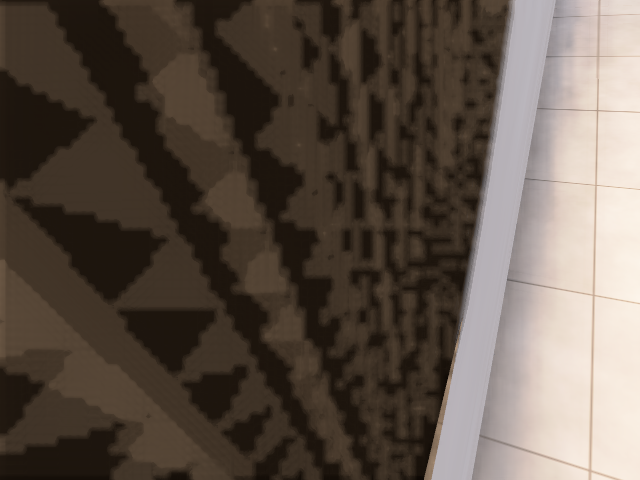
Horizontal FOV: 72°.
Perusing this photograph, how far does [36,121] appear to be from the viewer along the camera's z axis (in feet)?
0.198

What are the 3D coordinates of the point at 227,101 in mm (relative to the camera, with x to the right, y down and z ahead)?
(-20, -30, 97)

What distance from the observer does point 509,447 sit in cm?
62.3

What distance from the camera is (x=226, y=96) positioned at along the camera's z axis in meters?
0.096

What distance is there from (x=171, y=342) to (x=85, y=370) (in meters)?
0.020

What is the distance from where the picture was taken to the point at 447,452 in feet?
0.078

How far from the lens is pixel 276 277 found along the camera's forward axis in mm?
130

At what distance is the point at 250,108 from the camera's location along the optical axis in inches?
4.12

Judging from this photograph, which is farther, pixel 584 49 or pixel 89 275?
pixel 584 49

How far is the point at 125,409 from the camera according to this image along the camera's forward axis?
0.084 m

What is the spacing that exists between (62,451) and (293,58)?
4.01 inches

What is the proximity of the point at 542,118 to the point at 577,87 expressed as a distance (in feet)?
0.589

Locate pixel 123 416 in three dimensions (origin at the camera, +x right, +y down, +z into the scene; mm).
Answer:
(-37, 33, 83)

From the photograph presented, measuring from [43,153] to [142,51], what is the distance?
0.025 metres

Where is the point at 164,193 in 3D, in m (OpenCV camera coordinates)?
(-0.030, -0.009, 0.084)

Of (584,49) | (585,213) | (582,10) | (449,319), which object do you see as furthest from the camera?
(582,10)

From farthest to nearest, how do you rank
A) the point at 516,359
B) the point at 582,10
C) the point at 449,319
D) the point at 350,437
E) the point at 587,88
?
the point at 582,10 → the point at 587,88 → the point at 516,359 → the point at 449,319 → the point at 350,437

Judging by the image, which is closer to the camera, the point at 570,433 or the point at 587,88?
the point at 570,433

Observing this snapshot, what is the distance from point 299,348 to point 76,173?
0.103 meters

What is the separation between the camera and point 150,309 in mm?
85

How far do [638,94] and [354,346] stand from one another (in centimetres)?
129.6

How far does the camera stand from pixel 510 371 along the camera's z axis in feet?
2.290
